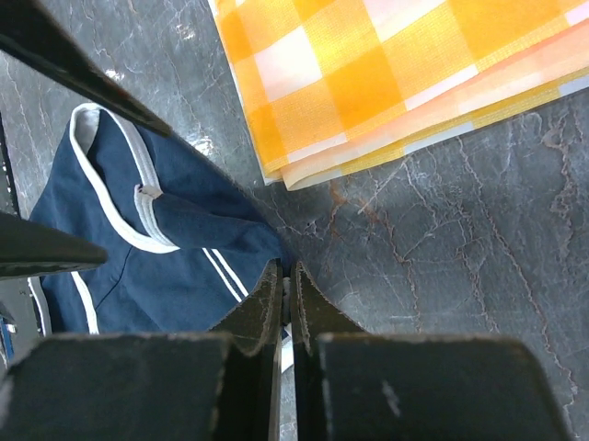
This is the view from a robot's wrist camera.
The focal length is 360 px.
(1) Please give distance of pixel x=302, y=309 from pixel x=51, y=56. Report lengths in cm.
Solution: 8.8 cm.
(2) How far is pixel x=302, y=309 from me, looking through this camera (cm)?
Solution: 9.4 cm.
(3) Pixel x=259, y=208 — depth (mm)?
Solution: 185 mm.
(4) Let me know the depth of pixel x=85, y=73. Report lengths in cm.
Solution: 9.5 cm.
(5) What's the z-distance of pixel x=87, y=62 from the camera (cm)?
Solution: 9.5 cm.
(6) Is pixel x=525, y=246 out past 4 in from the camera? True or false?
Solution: True.
